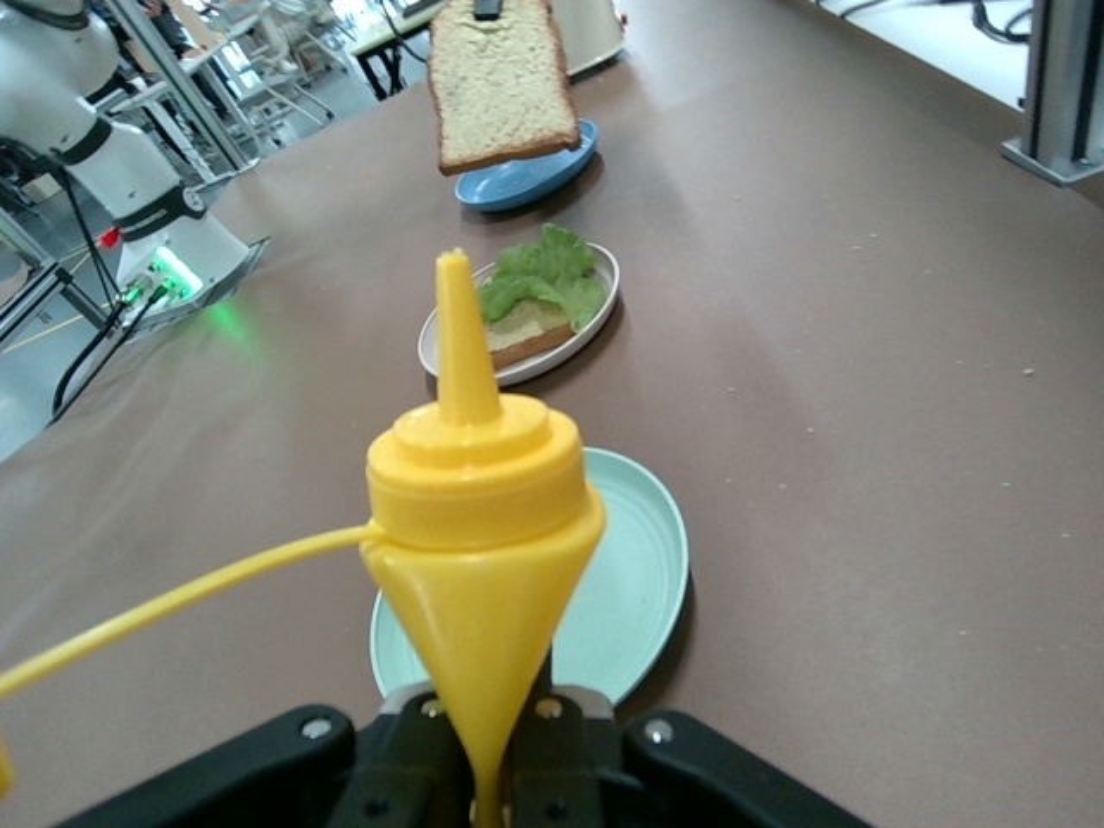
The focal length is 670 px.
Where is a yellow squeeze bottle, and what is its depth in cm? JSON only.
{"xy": [489, 516], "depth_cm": 10.7}
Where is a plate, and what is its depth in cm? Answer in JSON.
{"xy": [627, 602], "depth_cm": 37.2}
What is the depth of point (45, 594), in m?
0.61
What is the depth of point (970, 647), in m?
0.30
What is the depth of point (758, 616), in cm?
34.5
